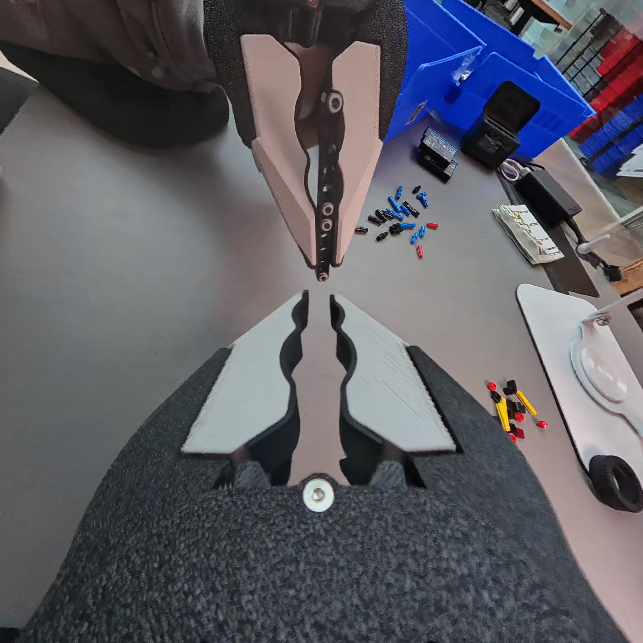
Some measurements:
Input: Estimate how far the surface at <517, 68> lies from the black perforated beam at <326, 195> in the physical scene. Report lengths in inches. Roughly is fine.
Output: 21 in
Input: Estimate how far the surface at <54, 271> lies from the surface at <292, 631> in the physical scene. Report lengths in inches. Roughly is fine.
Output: 8 in
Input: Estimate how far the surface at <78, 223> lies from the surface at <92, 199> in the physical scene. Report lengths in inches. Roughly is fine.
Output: 1 in
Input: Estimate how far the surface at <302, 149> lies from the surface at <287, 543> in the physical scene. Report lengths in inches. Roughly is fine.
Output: 6 in
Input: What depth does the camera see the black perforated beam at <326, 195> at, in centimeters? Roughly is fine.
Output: 13 cm
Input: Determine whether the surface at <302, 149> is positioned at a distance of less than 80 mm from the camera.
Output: nope
